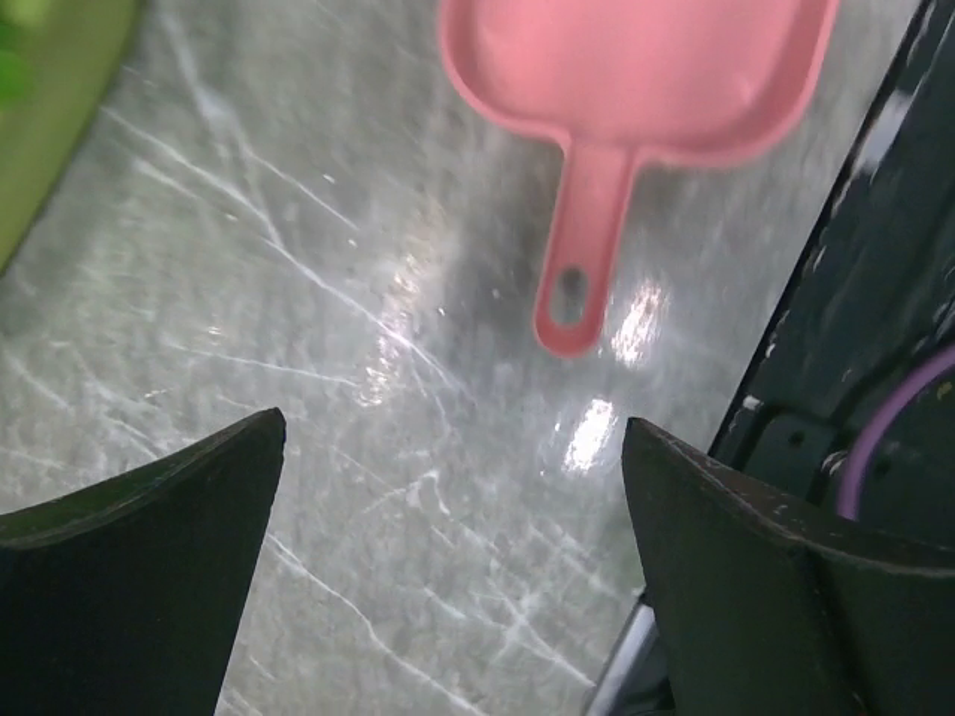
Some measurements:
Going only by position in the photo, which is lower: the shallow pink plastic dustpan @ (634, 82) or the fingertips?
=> In the photo, the fingertips appear lower than the shallow pink plastic dustpan @ (634, 82).
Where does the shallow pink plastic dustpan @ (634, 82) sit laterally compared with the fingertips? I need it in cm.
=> It comes to 6.9 cm to the right.
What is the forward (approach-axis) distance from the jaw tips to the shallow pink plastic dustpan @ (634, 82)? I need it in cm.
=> That'd be 15.7 cm.
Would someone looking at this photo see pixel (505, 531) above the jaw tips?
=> No.
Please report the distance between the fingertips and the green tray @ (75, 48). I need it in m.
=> 0.202 m away.
